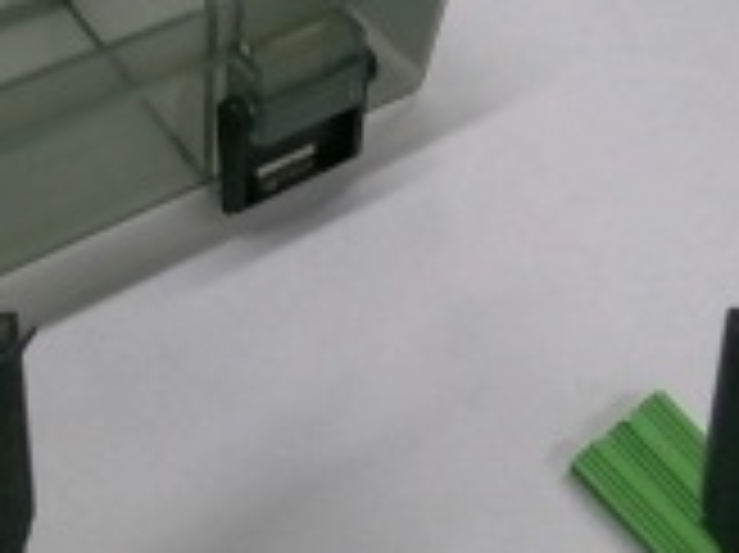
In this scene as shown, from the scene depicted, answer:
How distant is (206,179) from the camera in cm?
16.7

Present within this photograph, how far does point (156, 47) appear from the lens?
135mm

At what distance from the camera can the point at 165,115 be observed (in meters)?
0.15

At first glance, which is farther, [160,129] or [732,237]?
[732,237]

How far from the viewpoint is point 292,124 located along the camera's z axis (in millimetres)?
155

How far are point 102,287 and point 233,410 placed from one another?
3.1 cm

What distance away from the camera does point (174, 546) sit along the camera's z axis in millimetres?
135

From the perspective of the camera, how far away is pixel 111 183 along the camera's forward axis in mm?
152

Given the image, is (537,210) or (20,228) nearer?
(20,228)

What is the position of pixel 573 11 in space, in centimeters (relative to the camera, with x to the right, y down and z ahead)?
(4.2, -5.6, 21.7)

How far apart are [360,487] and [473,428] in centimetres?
2.1

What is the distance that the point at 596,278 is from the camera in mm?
175

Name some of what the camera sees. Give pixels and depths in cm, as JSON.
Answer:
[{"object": "small green ribbed block", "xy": [655, 482], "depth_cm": 15.1}]

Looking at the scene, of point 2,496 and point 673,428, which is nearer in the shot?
point 2,496

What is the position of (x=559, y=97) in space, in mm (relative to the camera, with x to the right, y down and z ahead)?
(37, -35, 201)

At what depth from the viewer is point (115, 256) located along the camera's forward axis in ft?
0.53

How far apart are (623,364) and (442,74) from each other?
0.07 meters

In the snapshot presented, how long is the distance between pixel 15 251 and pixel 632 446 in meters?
0.10
